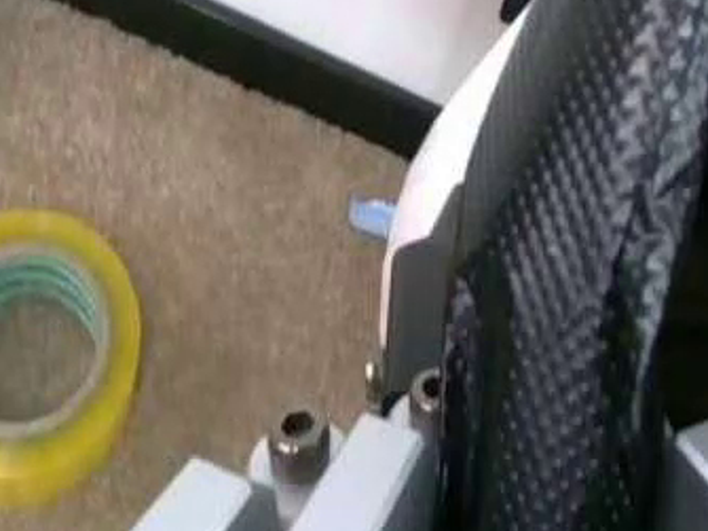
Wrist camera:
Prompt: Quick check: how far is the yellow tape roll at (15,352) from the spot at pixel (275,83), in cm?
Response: The direct distance between the yellow tape roll at (15,352) and the spot at pixel (275,83) works out to 23.4 centimetres.

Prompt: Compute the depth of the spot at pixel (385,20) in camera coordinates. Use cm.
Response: The z-distance from the camera to the spot at pixel (385,20) is 49.8 centimetres.

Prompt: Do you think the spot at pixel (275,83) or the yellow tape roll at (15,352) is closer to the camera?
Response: Of the spot at pixel (275,83) and the yellow tape roll at (15,352), nearest the camera position is the yellow tape roll at (15,352).

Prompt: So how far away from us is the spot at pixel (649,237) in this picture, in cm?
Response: The spot at pixel (649,237) appears at a camera distance of 7.4 centimetres.

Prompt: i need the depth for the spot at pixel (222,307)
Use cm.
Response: The spot at pixel (222,307) sits 48.7 centimetres from the camera.

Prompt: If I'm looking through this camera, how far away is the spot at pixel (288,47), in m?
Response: The z-distance from the camera to the spot at pixel (288,47) is 0.527 metres.

